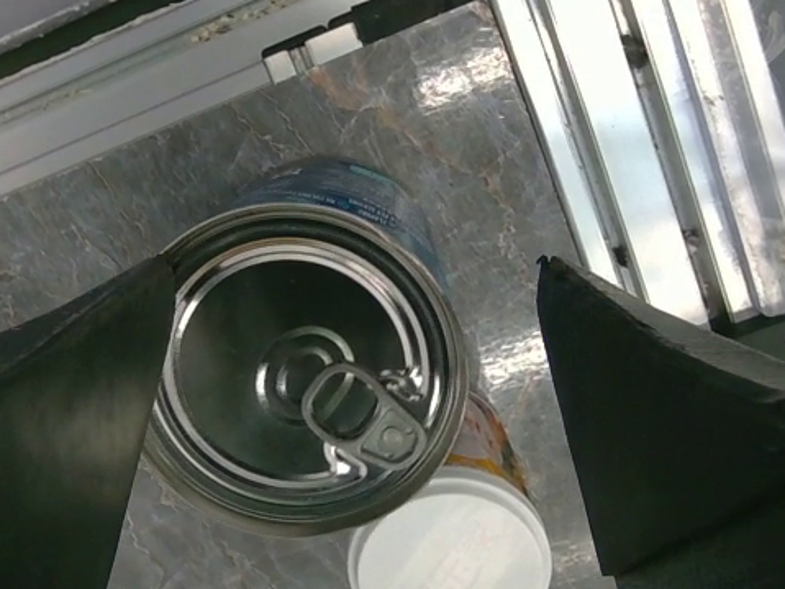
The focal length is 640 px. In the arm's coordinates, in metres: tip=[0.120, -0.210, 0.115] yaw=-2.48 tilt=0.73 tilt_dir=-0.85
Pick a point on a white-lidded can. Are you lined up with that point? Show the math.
White-lidded can: pixel (471, 540)
Going straight down, the gripper lands at: (352, 278)
Error right in the image ≈ 0.035 m
Error up in the image ≈ -0.095 m
Image right, in the arm's axes = (cos(yaw), sin(yaw)) = (cos(-2.48), sin(-2.48)) = (-0.789, -0.614)
Image up, in the arm's axes = (-sin(yaw), cos(yaw)) = (0.614, -0.789)
Move = error right × image right + error up × image up = 0.035 × (-0.789, -0.614) + (-0.095) × (0.614, -0.789) = (-0.086, 0.053) m
Target = tip + move = (0.120, -0.210) + (-0.086, 0.053) = (0.034, -0.157) m
Length of the move = √((-0.086)² + 0.053²) = 0.101 m
Lined up (within 0.02 m)? 0.101 ≥ 0.02, so no
